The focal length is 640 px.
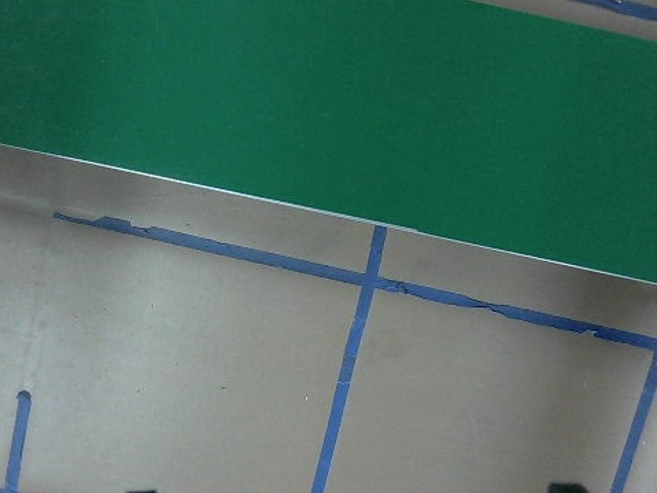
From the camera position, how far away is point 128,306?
0.493m

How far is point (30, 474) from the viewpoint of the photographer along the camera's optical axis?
0.507 metres

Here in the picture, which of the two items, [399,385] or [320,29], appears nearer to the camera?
[320,29]

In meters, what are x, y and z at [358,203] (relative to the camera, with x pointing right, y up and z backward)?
(0.019, 0.027, -0.416)

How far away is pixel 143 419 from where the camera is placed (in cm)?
50.4

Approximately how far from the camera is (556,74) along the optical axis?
0.417 meters

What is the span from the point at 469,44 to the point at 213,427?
0.342 meters

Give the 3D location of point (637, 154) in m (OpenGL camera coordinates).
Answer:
(0.199, 0.059, -0.423)

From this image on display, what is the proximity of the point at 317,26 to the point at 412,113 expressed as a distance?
8.1 centimetres

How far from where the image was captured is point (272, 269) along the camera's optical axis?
1.618 ft

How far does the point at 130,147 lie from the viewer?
16.11 inches

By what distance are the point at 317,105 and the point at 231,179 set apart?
0.073m

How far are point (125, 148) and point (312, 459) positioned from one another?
28.3 centimetres

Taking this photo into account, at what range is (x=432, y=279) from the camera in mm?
497

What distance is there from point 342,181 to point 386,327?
14.0cm

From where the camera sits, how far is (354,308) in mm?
498

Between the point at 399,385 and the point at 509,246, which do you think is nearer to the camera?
the point at 509,246

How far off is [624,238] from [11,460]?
495 millimetres

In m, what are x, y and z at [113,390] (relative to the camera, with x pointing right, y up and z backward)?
(-0.173, -0.116, -0.501)

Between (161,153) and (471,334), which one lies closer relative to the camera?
(161,153)

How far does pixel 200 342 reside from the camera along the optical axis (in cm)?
49.8
